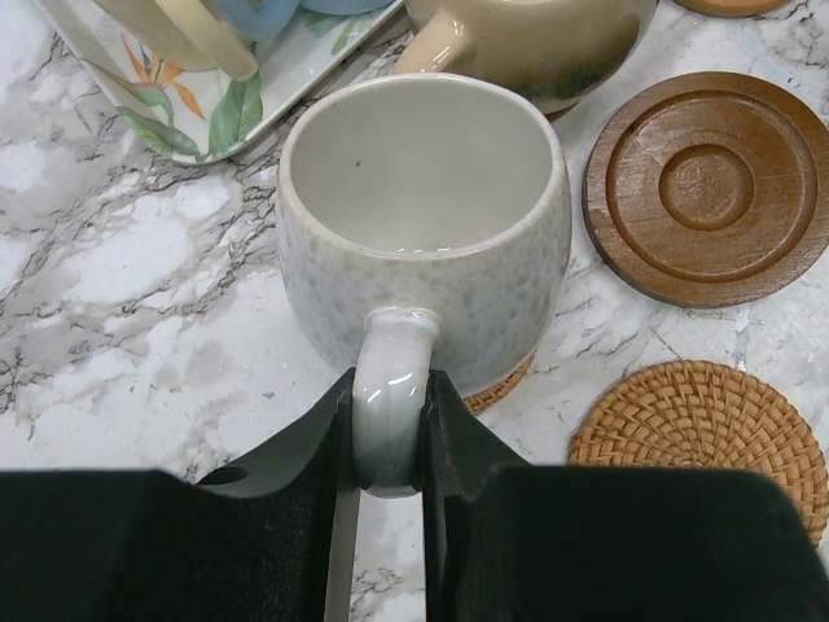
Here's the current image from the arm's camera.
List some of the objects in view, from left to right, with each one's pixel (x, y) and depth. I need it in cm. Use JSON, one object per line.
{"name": "floral serving tray", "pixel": [185, 117], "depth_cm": 28.1}
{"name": "beige ceramic mug", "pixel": [191, 35], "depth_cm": 21.2}
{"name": "brown wooden coaster", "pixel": [477, 403], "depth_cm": 24.5}
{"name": "beige ceramic mug", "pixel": [551, 53], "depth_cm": 18.1}
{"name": "woven rattan coaster", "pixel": [674, 414], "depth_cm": 22.7}
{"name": "brown wooden coaster", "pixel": [704, 189], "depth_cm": 23.3}

